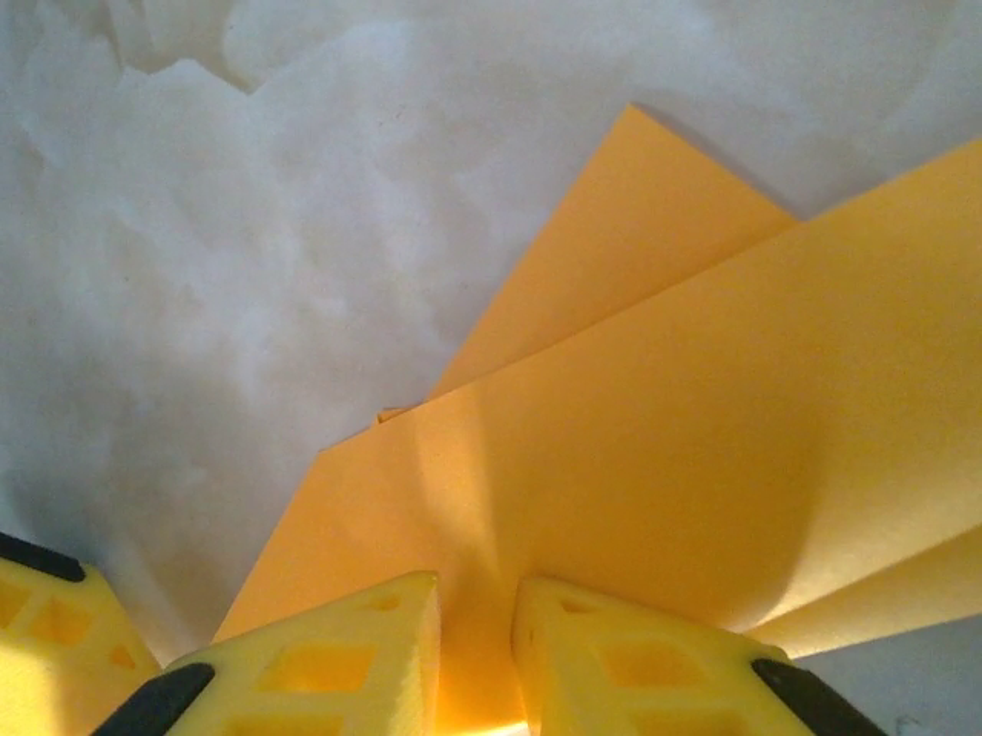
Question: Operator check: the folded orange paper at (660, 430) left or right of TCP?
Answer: Right

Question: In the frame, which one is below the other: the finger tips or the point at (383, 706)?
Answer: The point at (383, 706)

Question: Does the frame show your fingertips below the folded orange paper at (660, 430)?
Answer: Yes

